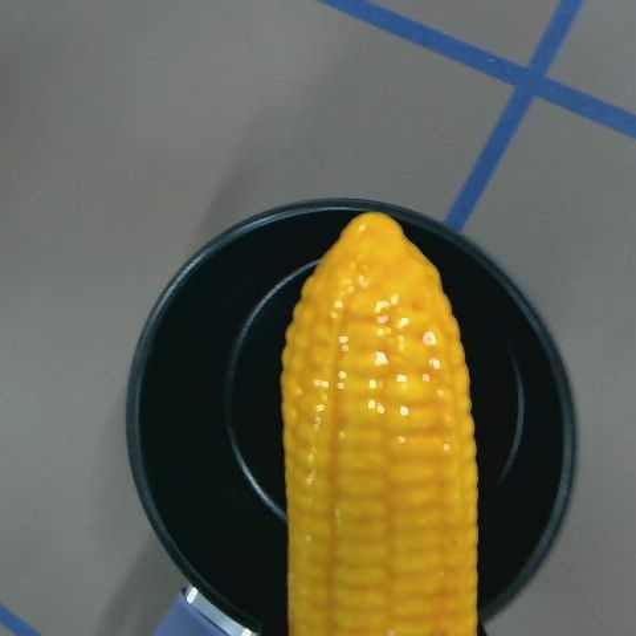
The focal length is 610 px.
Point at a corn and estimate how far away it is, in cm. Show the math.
Location: (379, 447)
Edges: (285, 428), (472, 422)
Size in the image = sqrt((472 - 285)**2 + (428 - 422)**2) = 187 px
Actual size ~ 4.0 cm
Depth = focal length * actual size / size in the image = 610 * 4.0 / 187 = 13.0 cm
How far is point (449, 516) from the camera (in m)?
0.13
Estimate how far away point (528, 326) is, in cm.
22.4
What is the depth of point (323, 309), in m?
0.13
